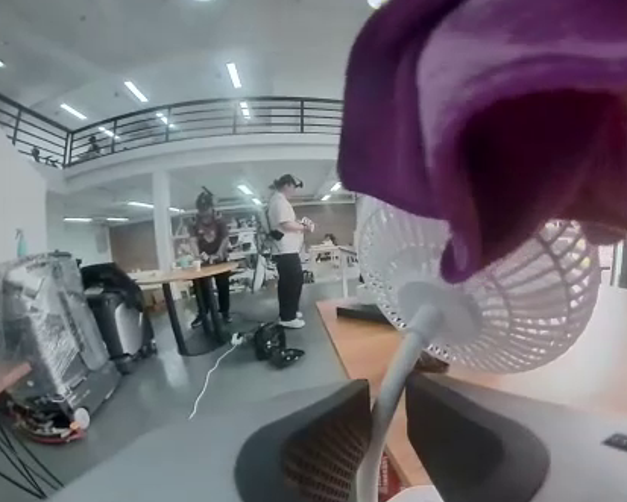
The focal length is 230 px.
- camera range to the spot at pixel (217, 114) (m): 3.92
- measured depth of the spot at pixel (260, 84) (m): 4.07
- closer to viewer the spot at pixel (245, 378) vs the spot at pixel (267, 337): spot at pixel (245, 378)
